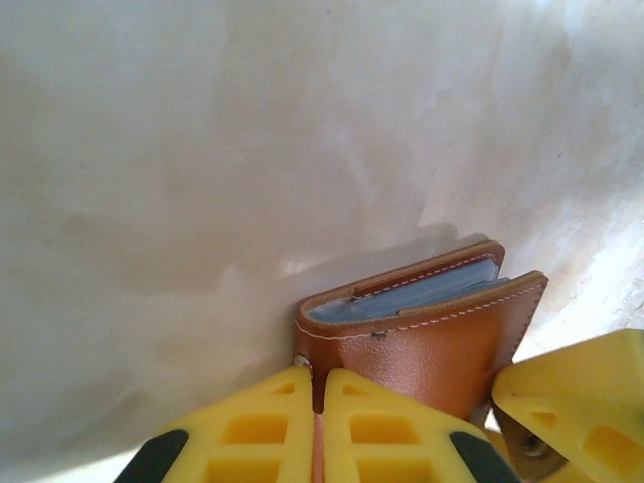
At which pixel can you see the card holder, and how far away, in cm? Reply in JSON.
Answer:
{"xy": [423, 342], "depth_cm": 9.6}

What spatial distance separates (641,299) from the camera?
0.275 metres

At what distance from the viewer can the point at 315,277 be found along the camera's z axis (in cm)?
9.0

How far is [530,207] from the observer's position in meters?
0.129

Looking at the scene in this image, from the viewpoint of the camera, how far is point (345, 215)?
0.284ft

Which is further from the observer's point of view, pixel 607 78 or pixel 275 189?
pixel 607 78

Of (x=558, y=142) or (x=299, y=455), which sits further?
(x=558, y=142)

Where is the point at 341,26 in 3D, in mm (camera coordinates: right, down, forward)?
(4, -37, 66)

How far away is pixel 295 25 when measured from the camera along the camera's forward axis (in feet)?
0.204

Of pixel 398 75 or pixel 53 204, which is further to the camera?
pixel 398 75

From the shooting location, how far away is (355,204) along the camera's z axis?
87 millimetres

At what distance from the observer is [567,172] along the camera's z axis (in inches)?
5.20

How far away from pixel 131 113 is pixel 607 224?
0.644 feet

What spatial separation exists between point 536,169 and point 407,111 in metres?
0.062

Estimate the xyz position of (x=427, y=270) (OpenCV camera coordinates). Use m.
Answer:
(0.030, 0.007, 0.106)

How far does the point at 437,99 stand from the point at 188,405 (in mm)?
86

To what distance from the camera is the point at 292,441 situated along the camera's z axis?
2.39 inches

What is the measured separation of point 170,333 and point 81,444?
0.093ft
